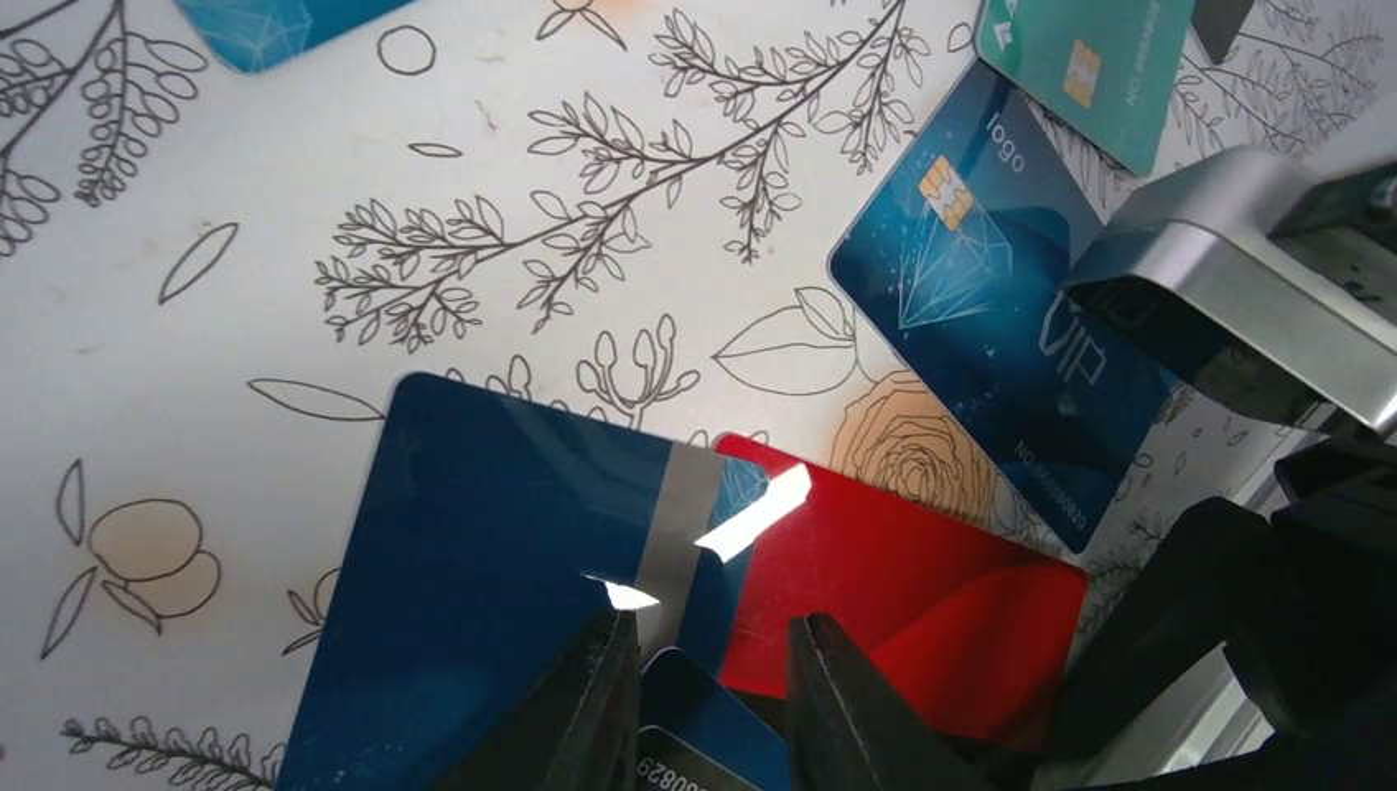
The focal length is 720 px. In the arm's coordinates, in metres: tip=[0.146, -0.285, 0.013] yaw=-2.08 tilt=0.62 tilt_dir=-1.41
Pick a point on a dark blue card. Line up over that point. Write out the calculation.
Dark blue card: at (496, 592)
Where the gripper would land: (681, 625)
Offset right in the image ≈ -0.027 m
Offset up in the image ≈ 0.009 m
Image right, in the arm's axes = (cos(yaw), sin(yaw)) = (cos(-2.08), sin(-2.08)) = (-0.487, -0.873)
Image up, in the arm's axes = (-sin(yaw), cos(yaw)) = (0.873, -0.487)
Move = offset right × image right + offset up × image up = -0.027 × (-0.487, -0.873) + 0.009 × (0.873, -0.487) = (0.021, 0.019) m
Target = tip + move = (0.146, -0.285) + (0.021, 0.019) = (0.167, -0.266) m
Length of the move = √(0.021² + 0.019²) = 0.028 m
Lined up before moving (within 0.02 m)? 0.028 ≥ 0.02, so no
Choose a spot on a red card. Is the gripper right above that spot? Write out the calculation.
Red card: at (923, 592)
Where the gripper would land: (681, 625)
Offset right in the image ≈ 0.046 m
Offset up in the image ≈ -0.003 m
Image right, in the arm's axes = (cos(yaw), sin(yaw)) = (cos(-2.08), sin(-2.08)) = (-0.487, -0.873)
Image up, in the arm's axes = (-sin(yaw), cos(yaw)) = (0.873, -0.487)
Move = offset right × image right + offset up × image up = 0.046 × (-0.487, -0.873) + (-0.003) × (0.873, -0.487) = (-0.025, -0.039) m
Target = tip + move = (0.146, -0.285) + (-0.025, -0.039) = (0.121, -0.324) m
Length of the move = √((-0.025)² + (-0.039)²) = 0.046 m
Lined up (within 0.02 m)? 0.046 ≥ 0.02, so no
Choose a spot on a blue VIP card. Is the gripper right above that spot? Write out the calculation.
Blue VIP card: at (989, 312)
Where the gripper would land: (681, 625)
Offset right in the image ≈ 0.062 m
Offset up in the image ≈ 0.046 m
Image right, in the arm's axes = (cos(yaw), sin(yaw)) = (cos(-2.08), sin(-2.08)) = (-0.487, -0.873)
Image up, in the arm's axes = (-sin(yaw), cos(yaw)) = (0.873, -0.487)
Move = offset right × image right + offset up × image up = 0.062 × (-0.487, -0.873) + 0.046 × (0.873, -0.487) = (0.010, -0.077) m
Target = tip + move = (0.146, -0.285) + (0.010, -0.077) = (0.156, -0.362) m
Length of the move = √(0.010² + (-0.077)²) = 0.078 m
Lined up (within 0.02 m)? 0.078 ≥ 0.02, so no
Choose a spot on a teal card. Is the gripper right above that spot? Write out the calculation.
Teal card: at (1088, 66)
Where the gripper would land: (681, 625)
Offset right in the image ≈ 0.087 m
Offset up in the image ≈ 0.093 m
Image right, in the arm's axes = (cos(yaw), sin(yaw)) = (cos(-2.08), sin(-2.08)) = (-0.487, -0.873)
Image up, in the arm's axes = (-sin(yaw), cos(yaw)) = (0.873, -0.487)
Move = offset right × image right + offset up × image up = 0.087 × (-0.487, -0.873) + 0.093 × (0.873, -0.487) = (0.039, -0.121) m
Target = tip + move = (0.146, -0.285) + (0.039, -0.121) = (0.185, -0.406) m
Length of the move = √(0.039² + (-0.121)²) = 0.127 m
Lined up (within 0.02 m)? 0.127 ≥ 0.02, so no
